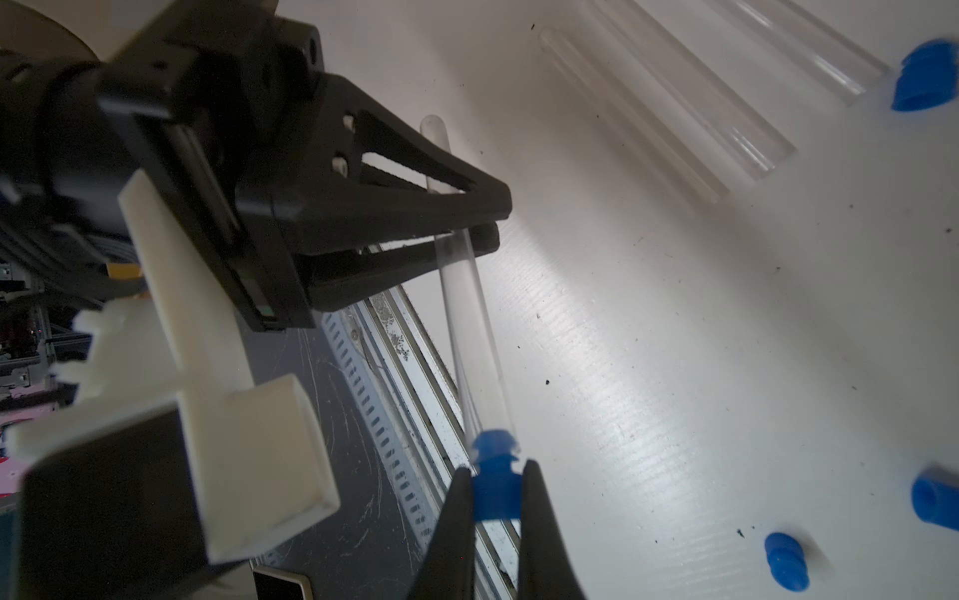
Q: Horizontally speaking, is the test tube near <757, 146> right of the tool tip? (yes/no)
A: yes
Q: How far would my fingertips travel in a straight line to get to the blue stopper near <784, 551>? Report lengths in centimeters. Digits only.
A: 17.2
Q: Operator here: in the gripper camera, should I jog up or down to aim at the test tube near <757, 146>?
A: up
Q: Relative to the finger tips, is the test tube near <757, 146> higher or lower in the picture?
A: higher
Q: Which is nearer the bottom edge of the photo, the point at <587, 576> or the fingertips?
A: the point at <587, 576>
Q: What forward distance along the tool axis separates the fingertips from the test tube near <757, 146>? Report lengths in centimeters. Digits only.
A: 11.5
